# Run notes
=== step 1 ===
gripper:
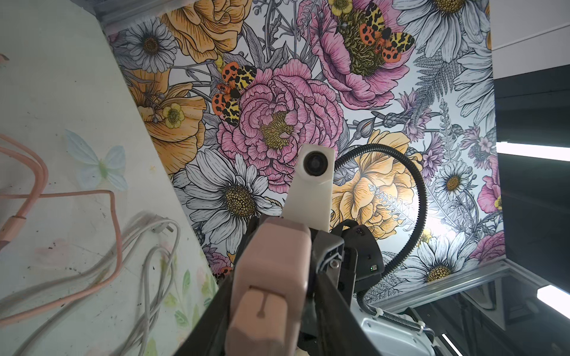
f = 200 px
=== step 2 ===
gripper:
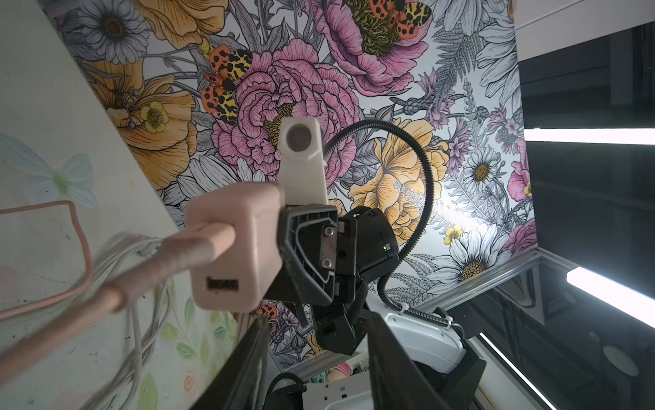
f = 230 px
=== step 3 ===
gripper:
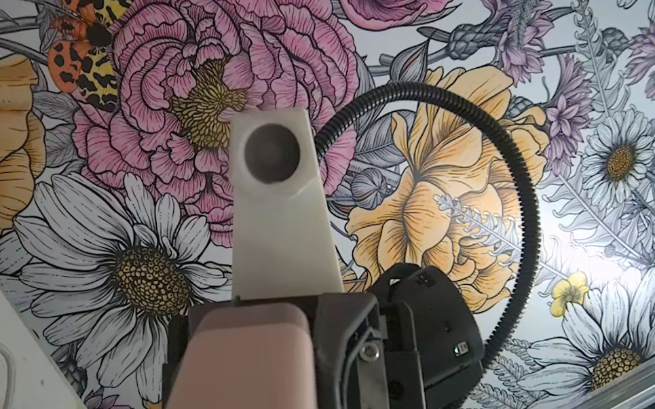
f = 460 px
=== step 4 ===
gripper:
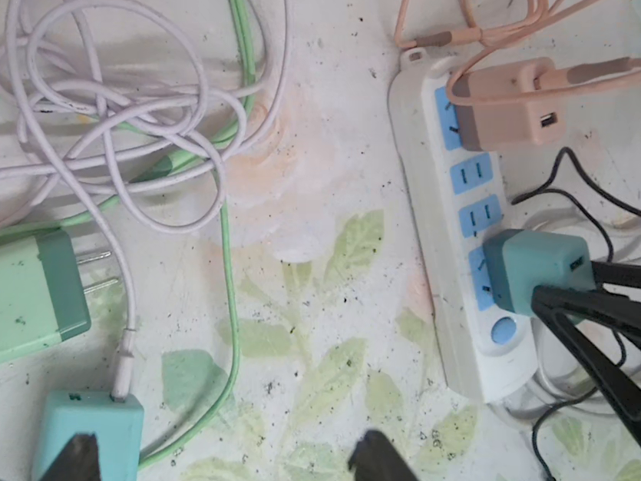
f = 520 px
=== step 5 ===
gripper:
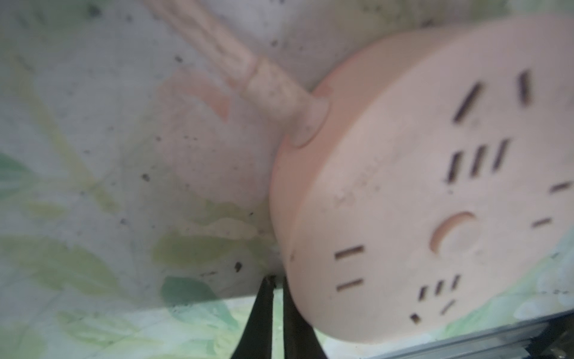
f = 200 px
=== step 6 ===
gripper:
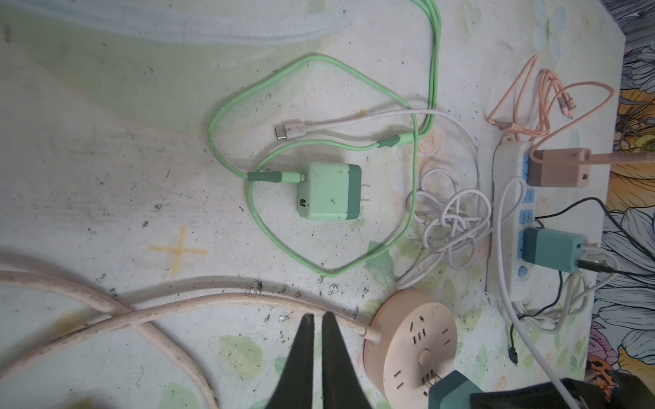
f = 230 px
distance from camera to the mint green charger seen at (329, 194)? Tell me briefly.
About 6.7 in.
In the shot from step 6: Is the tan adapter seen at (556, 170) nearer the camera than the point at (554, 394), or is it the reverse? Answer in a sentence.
The point at (554, 394) is in front.
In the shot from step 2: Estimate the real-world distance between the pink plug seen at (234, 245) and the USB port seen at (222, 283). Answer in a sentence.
It's about 0.6 in.
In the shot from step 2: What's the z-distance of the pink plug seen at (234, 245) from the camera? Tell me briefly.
Approximately 3.1 in.
